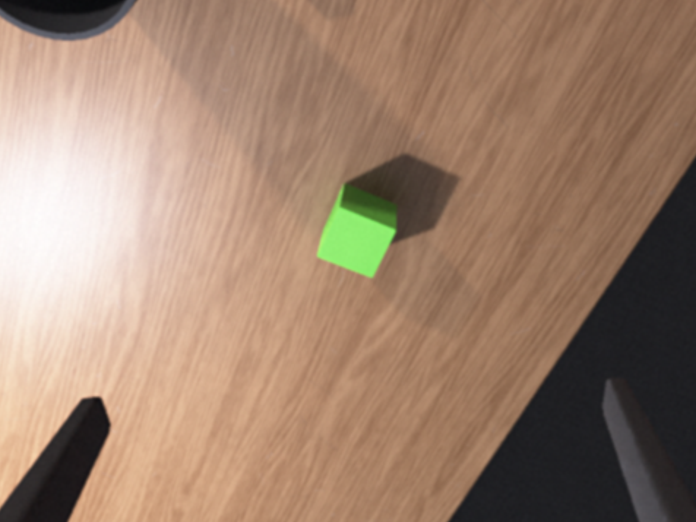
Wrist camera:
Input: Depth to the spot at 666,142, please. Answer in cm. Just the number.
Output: 42.8
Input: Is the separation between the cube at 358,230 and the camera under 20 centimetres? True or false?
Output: False
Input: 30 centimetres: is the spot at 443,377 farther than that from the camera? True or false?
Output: True
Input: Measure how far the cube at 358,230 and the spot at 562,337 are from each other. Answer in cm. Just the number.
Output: 18.1
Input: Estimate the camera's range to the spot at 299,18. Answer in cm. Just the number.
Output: 41.5
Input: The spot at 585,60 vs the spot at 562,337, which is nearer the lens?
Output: spot at 585,60
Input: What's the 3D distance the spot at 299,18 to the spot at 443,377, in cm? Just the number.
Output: 27.2
